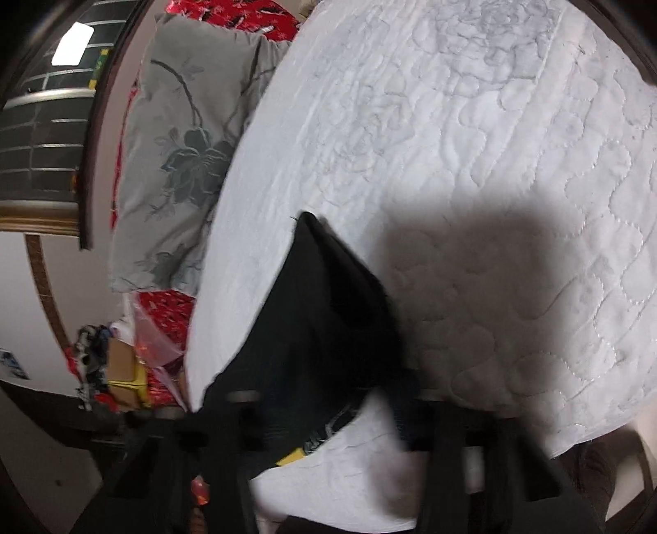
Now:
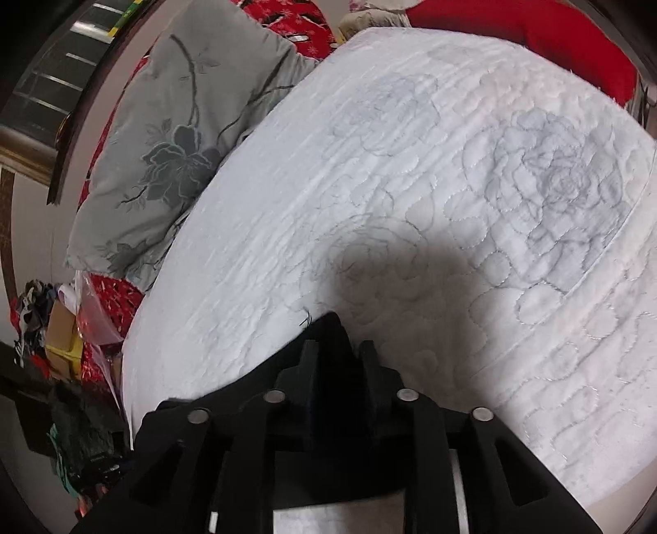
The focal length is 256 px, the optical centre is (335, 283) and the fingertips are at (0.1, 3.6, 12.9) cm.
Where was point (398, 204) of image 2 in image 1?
[376, 87]
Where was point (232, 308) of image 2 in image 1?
[267, 243]
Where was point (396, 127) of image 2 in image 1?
[360, 46]
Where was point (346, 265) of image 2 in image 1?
[351, 148]
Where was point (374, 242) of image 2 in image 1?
[366, 120]
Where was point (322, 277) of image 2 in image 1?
[335, 167]
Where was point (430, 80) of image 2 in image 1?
[375, 8]
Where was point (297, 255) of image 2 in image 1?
[310, 164]
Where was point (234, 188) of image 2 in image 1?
[250, 159]
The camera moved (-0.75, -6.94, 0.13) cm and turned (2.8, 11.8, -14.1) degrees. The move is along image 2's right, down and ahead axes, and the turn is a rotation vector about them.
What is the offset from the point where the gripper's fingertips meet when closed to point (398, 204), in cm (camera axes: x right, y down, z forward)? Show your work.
Same point in image 1: (376, 87)
Lens distortion: too large to triangulate
Estimated depth ~ 14.2 cm
Right of the camera ~ 3.7 cm
Down from the camera ~ -4.6 cm
Offset = (right, down, depth) - fingertips = (3.7, -4.6, 14.2) - (0.1, 3.6, 12.9) = (3.6, -8.2, 1.3) cm
Is that point where the fingertips would close? no
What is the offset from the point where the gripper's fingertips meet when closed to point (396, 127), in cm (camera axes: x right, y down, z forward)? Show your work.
Same point in image 1: (360, 46)
Lens distortion: too large to triangulate
Estimated depth ~ 15.8 cm
Right of the camera ~ 4.5 cm
Down from the camera ~ -11.4 cm
Offset = (right, down, depth) - fingertips = (4.5, -11.4, 15.8) - (0.1, 3.6, 12.9) = (4.4, -15.0, 2.9) cm
Is that point where the fingertips would close? no
